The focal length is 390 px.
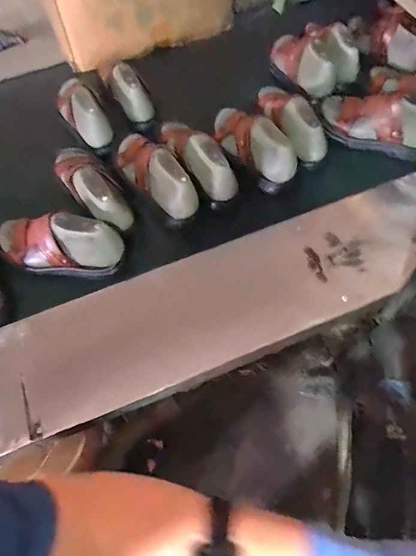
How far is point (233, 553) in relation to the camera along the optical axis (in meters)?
0.263

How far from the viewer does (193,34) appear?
3.732ft

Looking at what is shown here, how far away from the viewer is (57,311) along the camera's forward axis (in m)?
0.729

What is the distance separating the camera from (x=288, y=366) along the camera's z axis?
1250 mm

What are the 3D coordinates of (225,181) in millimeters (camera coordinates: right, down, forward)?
(35, -193, 776)

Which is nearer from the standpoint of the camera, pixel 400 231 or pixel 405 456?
pixel 405 456

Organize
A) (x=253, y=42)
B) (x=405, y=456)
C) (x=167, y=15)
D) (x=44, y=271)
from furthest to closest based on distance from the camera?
(x=253, y=42), (x=167, y=15), (x=44, y=271), (x=405, y=456)

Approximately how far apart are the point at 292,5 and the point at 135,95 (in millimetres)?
728

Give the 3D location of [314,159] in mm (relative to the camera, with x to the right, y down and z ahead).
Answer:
(233, -259, 847)

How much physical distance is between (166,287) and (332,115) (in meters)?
0.583

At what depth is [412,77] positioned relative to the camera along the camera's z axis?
0.875 metres

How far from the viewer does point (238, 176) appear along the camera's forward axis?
2.636 feet

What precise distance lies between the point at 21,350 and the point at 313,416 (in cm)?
90.7

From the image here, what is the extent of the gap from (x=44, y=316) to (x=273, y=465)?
0.849 meters

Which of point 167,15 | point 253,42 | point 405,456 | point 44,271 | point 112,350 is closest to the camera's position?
point 405,456

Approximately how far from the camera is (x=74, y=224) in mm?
685

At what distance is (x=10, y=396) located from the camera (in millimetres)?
781

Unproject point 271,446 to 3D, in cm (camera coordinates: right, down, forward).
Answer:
(19.9, 52.4, 120.6)

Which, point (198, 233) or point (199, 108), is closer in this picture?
point (198, 233)

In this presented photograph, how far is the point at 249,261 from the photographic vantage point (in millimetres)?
899

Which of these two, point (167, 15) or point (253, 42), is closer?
point (167, 15)

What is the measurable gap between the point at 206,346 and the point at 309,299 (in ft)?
0.957

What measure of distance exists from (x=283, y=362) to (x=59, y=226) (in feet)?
2.774
